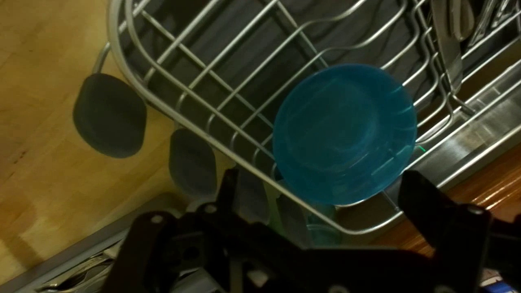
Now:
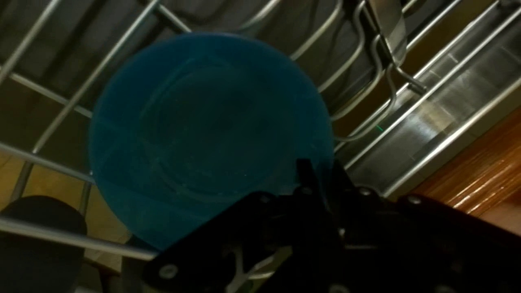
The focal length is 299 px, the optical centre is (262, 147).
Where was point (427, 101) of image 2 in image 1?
[475, 120]
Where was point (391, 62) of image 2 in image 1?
[450, 91]
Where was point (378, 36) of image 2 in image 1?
[443, 74]
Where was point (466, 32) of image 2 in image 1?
[507, 72]
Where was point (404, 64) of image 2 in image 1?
[459, 93]
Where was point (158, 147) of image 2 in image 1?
[293, 139]
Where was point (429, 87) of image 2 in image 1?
[477, 111]
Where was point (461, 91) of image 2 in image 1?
[500, 115]
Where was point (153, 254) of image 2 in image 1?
[303, 203]
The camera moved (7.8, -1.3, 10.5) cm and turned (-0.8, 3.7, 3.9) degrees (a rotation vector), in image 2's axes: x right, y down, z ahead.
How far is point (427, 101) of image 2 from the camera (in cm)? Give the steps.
In image 1: (475, 120)
Lens distortion: small
Corrected for the turn = (475, 120) rotated by (0.8, -3.7, -3.9) degrees = (445, 104)
Shift in x = 445 - 427 = 18 px
Pixels from centre = 445 - 262 = 183 px
Depth = (focal length × move right - pixels from centre × move ahead) / shift = (299 × 7.8 - 183 × 10.5) / 18 = (2332.2 - 1921.5) / 18 = 410.7 / 18 = 22.8 cm
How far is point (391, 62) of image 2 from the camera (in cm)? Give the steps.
In image 1: (450, 91)
Lens distortion: small
Corrected for the turn = (450, 91) rotated by (0.8, -3.7, -3.9) degrees = (420, 77)
Shift in x = 420 - 391 = 29 px
Pixels from centre = 420 - 262 = 158 px
Depth = (focal length × move right - pixels from centre × move ahead) / shift = (299 × 7.8 - 158 × 10.5) / 29 = (2332.2 - 1659) / 29 = 673.2 / 29 = 23.2 cm
